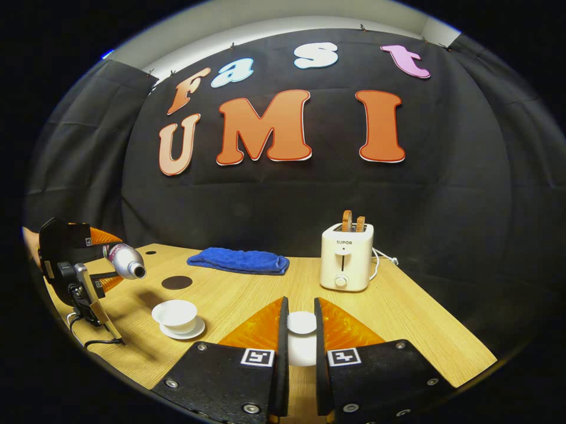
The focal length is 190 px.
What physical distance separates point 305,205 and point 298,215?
1.80 inches

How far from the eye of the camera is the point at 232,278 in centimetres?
52.6

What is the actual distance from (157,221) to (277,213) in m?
0.682

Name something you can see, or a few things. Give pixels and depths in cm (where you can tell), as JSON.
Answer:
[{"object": "matching saucer", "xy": [194, 332], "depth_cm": 22.2}, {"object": "small white lid", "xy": [302, 323]}, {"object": "teacup", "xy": [175, 312], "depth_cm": 23.3}, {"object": "tabletop", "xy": [427, 330], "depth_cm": 19.1}]

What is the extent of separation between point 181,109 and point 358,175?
943 mm

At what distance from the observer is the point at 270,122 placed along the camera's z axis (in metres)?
0.603

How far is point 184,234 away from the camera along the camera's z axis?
79.8cm

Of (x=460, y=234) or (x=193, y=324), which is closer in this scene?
(x=193, y=324)

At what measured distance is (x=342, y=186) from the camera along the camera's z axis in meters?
0.578

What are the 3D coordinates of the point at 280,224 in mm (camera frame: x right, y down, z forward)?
(-10, 52, 676)

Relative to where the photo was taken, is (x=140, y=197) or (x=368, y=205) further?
(x=140, y=197)

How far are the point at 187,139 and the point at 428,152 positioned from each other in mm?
970

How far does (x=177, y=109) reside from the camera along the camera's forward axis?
0.760 metres

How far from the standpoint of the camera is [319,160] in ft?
1.900

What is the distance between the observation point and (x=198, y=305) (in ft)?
1.147

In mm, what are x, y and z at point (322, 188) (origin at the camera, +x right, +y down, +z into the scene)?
(127, -87, 601)

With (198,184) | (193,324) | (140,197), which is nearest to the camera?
(193,324)

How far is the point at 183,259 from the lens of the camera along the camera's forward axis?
66.1cm
